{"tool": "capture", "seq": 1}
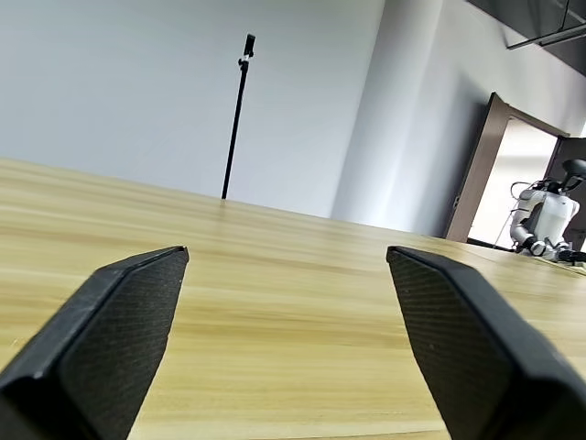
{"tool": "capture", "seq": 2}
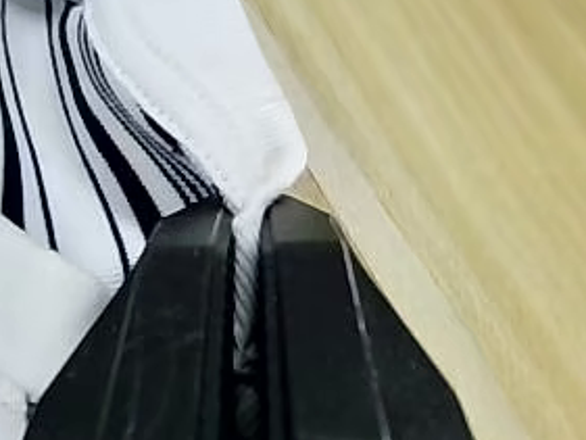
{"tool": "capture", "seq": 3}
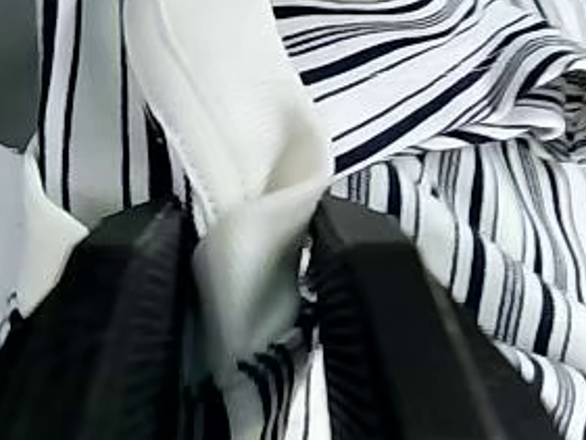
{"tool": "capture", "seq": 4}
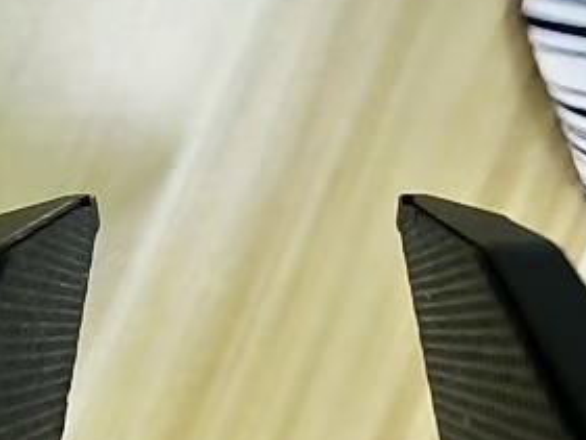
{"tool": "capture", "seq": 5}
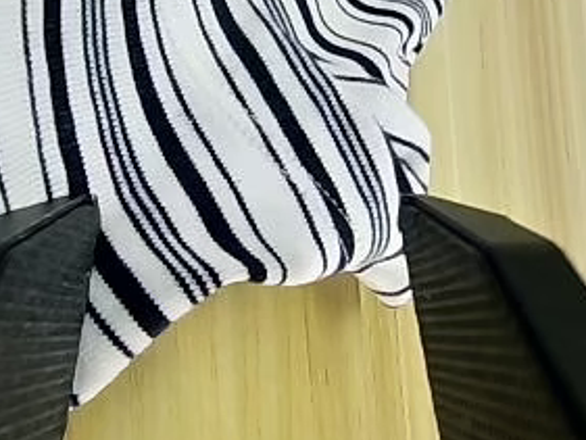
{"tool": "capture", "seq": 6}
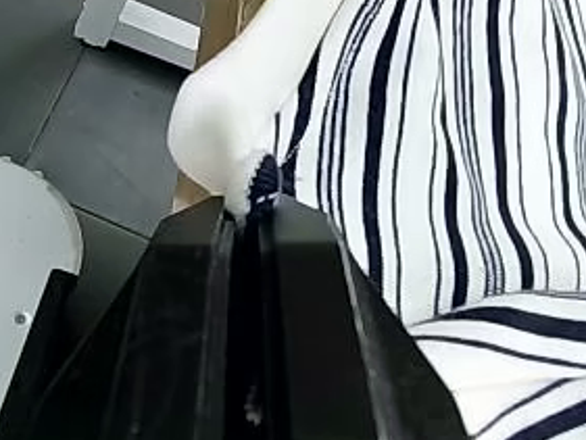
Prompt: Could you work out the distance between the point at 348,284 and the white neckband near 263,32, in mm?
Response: 59 mm

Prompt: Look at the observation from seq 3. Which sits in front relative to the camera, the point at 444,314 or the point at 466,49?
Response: The point at 444,314

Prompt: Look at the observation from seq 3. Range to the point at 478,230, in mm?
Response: 183 mm

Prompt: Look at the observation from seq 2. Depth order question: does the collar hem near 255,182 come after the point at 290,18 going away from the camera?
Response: Nope

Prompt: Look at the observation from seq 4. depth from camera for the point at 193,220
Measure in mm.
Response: 138 mm

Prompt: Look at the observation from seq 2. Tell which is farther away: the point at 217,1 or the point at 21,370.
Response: The point at 217,1

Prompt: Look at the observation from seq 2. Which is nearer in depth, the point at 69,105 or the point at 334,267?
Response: The point at 334,267

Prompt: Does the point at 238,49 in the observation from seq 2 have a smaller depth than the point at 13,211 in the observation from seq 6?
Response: Yep

